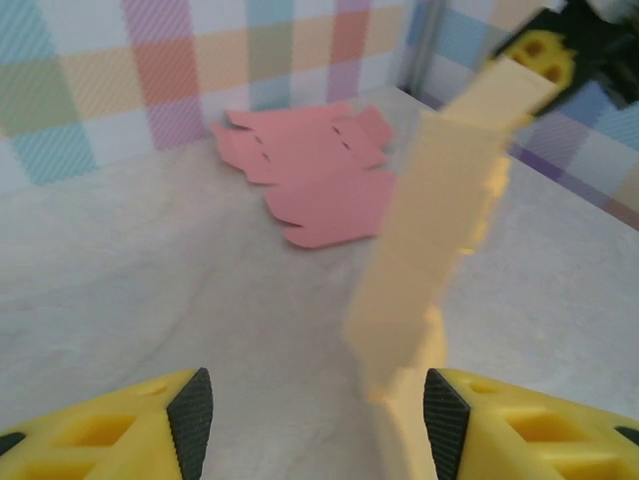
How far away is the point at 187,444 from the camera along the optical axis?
0.255 feet

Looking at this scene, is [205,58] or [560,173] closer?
[205,58]

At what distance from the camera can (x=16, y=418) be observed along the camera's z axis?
1.120ft

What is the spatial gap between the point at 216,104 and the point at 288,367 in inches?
17.78

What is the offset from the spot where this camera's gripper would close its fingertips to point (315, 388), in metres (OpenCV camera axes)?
(0.000, 0.110, 0.293)

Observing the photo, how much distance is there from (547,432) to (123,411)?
76mm

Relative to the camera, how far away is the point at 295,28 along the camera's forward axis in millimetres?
647

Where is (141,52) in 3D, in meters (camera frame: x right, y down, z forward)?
(-0.234, -0.255, 0.526)

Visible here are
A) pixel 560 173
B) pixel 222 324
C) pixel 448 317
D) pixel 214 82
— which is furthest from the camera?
pixel 560 173

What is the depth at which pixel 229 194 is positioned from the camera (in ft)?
1.882

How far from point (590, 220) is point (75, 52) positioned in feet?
2.525

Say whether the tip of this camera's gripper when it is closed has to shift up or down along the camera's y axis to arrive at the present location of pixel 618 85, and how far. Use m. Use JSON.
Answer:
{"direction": "up", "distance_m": 0.133}

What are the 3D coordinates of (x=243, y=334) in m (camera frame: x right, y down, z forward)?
(-0.076, 0.100, 0.419)

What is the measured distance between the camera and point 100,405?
0.071 m

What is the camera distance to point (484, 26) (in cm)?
75.1

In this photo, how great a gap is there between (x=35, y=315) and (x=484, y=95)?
46.4 centimetres

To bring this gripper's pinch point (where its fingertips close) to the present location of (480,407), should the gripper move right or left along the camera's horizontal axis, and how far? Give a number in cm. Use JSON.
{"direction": "right", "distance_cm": 2.9}

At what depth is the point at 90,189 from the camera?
0.554m

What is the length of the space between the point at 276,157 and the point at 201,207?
0.161 meters

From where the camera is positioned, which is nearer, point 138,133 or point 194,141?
point 138,133

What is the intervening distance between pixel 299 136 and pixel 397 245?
55.2 centimetres

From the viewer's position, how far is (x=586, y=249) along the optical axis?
56.3cm

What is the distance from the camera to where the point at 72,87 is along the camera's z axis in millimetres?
501

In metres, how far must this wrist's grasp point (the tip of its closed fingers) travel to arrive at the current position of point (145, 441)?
0.043

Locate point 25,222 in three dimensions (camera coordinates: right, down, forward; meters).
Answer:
(-0.372, -0.024, 0.500)

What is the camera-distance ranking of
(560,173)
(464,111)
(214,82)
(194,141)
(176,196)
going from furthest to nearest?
(560,173), (194,141), (214,82), (176,196), (464,111)

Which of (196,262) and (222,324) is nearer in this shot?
(222,324)
